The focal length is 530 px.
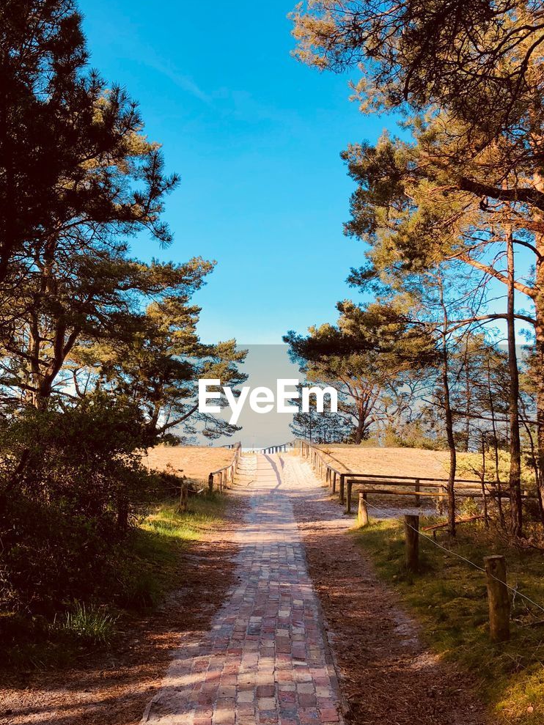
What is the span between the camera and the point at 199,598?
718 cm

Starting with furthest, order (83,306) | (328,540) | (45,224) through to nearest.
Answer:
(328,540) → (83,306) → (45,224)

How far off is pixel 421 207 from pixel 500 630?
278 inches

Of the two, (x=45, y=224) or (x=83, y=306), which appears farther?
(x=83, y=306)

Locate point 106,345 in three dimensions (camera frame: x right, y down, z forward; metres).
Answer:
(-4.23, -0.40, 13.61)

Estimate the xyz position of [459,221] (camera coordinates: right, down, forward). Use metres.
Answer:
(3.02, -2.26, 8.72)

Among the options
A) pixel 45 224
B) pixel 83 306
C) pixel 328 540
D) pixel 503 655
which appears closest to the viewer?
pixel 503 655

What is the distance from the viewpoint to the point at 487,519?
32.8ft

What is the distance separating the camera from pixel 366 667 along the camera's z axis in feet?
16.7

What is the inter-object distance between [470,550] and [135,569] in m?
5.56

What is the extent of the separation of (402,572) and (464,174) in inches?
231

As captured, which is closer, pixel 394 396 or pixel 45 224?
pixel 45 224

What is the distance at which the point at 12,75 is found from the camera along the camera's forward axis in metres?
5.10

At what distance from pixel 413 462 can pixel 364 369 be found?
726 inches

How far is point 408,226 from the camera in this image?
10244 millimetres

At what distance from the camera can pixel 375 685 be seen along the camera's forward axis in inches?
186

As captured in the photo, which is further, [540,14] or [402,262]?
[402,262]

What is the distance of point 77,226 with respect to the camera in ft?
21.0

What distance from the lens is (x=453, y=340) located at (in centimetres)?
1051

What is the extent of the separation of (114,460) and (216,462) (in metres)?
26.9

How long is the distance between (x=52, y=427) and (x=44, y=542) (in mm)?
1320

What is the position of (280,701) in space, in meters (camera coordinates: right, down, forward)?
(0.07, 2.80, 4.21)

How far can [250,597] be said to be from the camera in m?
7.24
